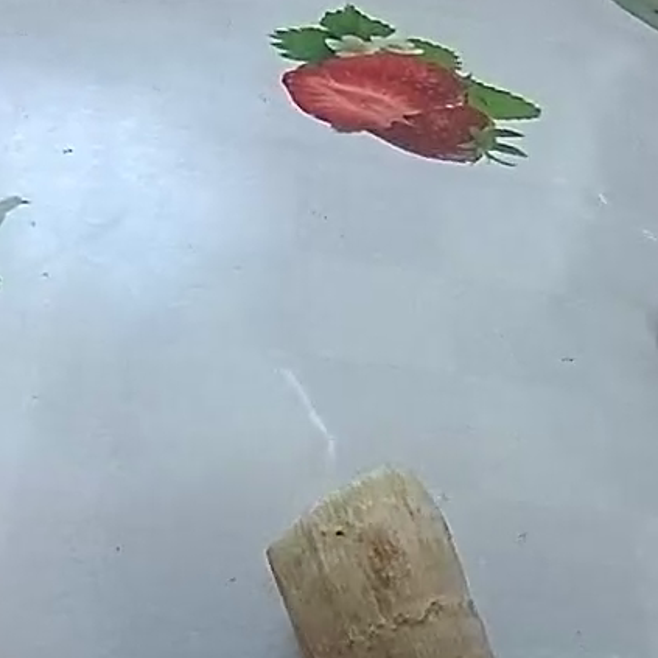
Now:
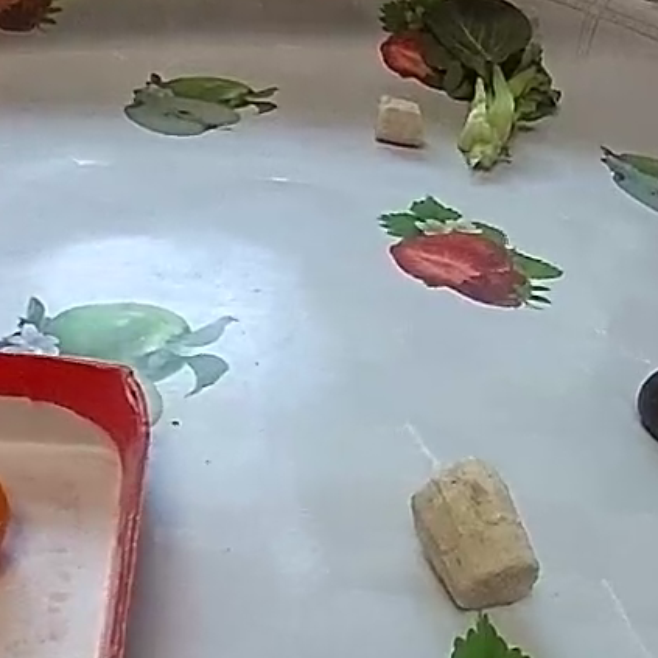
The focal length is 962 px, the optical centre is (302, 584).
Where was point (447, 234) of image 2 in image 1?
[371, 56]
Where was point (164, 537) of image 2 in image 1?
out of view
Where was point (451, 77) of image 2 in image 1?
out of view
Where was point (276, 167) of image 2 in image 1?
out of view
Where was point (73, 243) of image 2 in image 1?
out of view
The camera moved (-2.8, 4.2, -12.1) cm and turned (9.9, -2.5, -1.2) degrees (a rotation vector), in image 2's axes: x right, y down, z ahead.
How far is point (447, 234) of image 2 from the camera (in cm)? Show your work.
In image 1: (371, 56)
Lens distortion: too large to triangulate
Estimated depth ~ 40.2 cm
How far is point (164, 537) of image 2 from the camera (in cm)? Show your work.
In image 1: out of view, so can't triangulate
Estimated depth ~ 26.1 cm
